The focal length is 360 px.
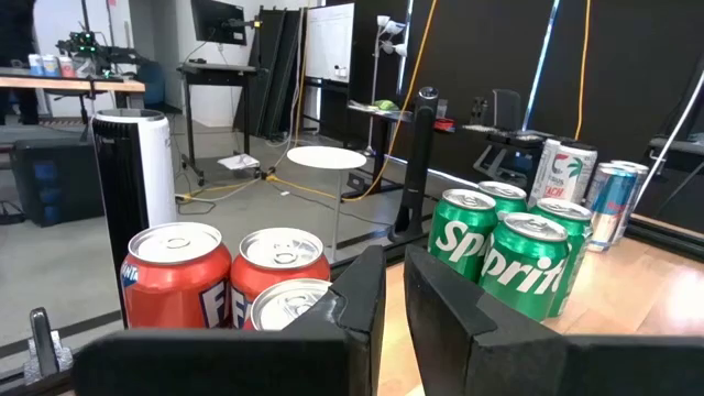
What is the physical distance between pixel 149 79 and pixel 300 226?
3.645m

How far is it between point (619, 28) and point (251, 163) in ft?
11.100

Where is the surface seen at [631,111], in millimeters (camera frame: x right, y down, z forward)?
(2096, -683, 2664)

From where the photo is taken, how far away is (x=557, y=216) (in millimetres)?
355

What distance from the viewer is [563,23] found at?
9.448 ft

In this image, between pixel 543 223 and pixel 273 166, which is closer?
pixel 543 223

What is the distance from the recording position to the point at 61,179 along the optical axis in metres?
2.289

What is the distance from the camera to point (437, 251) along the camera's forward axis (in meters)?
0.377

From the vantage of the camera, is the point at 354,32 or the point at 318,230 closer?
the point at 318,230

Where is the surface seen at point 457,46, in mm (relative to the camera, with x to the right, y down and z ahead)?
(1020, -1553, 3544)

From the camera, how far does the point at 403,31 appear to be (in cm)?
428.9

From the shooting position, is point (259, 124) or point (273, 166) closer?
point (273, 166)

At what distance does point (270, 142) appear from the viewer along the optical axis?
5.040 meters

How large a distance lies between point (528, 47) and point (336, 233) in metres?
2.386

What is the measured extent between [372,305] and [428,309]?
1.8 centimetres

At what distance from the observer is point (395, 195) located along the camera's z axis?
11.704 feet

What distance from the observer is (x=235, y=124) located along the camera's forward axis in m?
5.100

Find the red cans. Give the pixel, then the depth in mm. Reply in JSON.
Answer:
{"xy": [220, 270], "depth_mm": 230}
